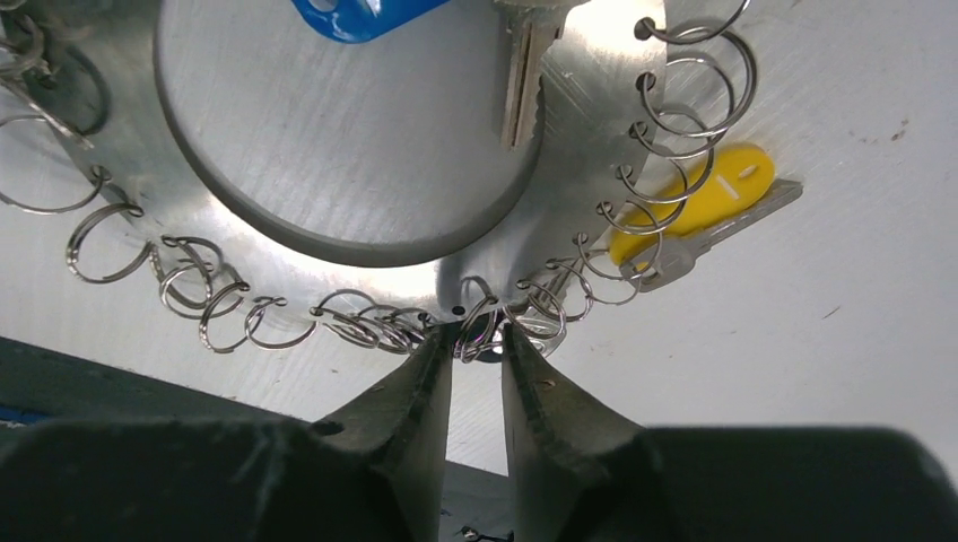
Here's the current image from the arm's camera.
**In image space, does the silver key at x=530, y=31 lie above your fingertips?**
Yes.

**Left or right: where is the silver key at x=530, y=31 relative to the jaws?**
Confirmed: right.

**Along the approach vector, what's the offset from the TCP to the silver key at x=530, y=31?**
About 0.018 m, forward only.

